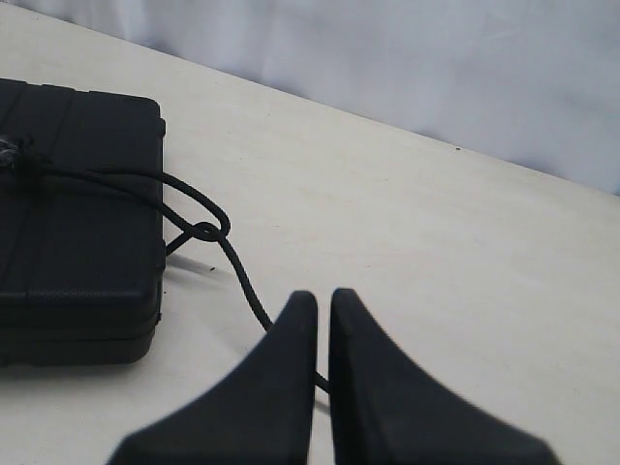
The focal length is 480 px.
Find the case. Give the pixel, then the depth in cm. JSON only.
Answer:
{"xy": [68, 222], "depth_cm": 28.3}

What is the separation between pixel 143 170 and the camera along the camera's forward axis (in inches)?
12.98

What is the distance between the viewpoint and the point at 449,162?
665 millimetres

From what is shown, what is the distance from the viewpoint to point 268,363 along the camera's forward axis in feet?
0.267

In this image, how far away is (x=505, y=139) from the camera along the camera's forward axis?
69.9 centimetres

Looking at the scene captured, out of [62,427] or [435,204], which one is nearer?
[62,427]

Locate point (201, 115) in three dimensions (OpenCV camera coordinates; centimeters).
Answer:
(-12.8, -11.5, 57.3)

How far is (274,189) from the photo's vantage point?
1.600 feet

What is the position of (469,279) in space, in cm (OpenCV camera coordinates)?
(15.2, 6.4, 45.5)

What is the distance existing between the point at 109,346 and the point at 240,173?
25.8cm

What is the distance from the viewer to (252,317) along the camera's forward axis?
0.347 meters

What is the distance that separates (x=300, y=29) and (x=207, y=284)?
0.439 metres

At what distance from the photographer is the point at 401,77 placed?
67.8 cm

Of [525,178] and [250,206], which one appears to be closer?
[250,206]

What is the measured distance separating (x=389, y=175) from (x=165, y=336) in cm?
35.3

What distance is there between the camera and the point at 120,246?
280 mm

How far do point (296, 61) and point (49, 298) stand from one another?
0.533 meters

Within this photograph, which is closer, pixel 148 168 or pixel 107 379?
pixel 107 379
